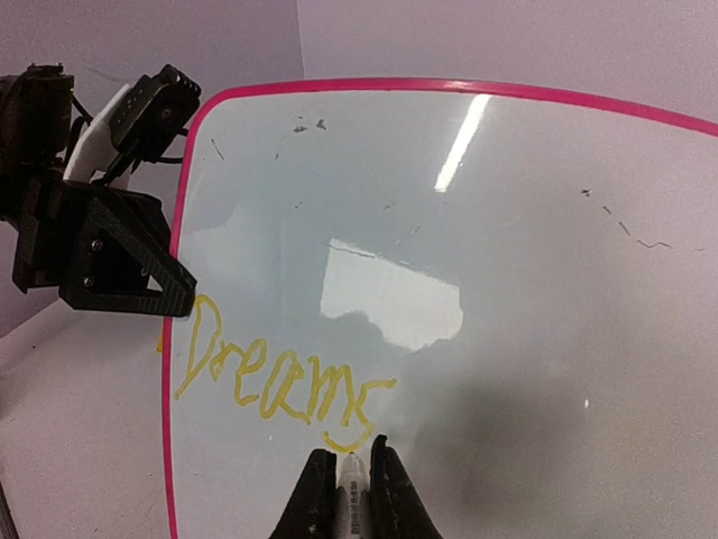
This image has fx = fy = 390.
(1) What distance is there between the surface at (70, 222) and the surface at (182, 474)?
Solution: approximately 15.5 cm
(2) Would the surface at (535, 404) be more than 5.7 cm from the camera in this shot?
Solution: yes
(3) Distance of the surface at (410, 336) relative to the surface at (535, 404)?
Solution: approximately 5.7 cm
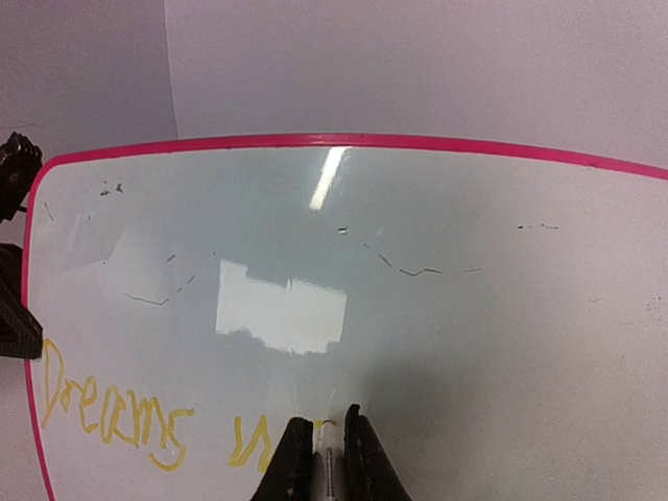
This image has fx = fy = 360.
(4) What distance is there between the surface at (500, 170) and the surface at (320, 151)?
Solution: approximately 7.6 cm
(5) Would the surface at (313, 237) be more than 11 cm from the camera in this shot?
Solution: yes
(6) Distance of the surface at (386, 397) relative to the surface at (67, 158)?
Solution: approximately 20.6 cm
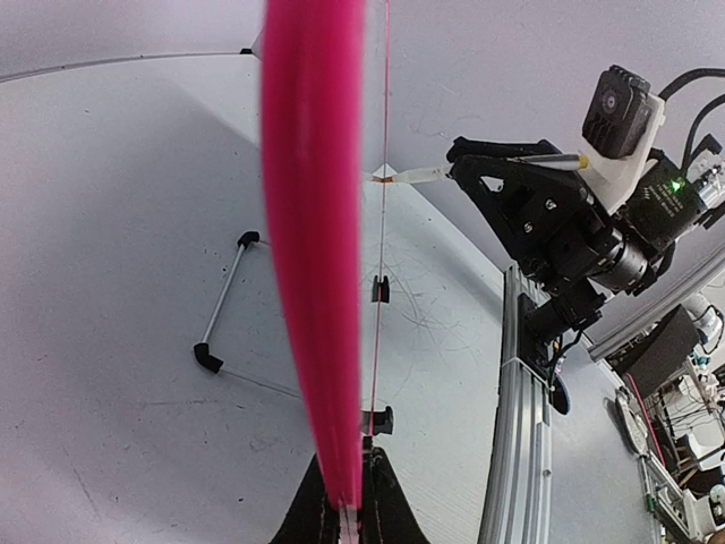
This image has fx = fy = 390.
(7) What distance is there between the surface at (438, 173) and the surface at (342, 255)?
Solution: approximately 19.1 cm
(8) Would the surface at (376, 464) be more than 5.8 cm from the camera in this shot?
Solution: yes
(9) Distance of the surface at (611, 300) relative to the surface at (254, 99)?
Solution: approximately 84.7 cm
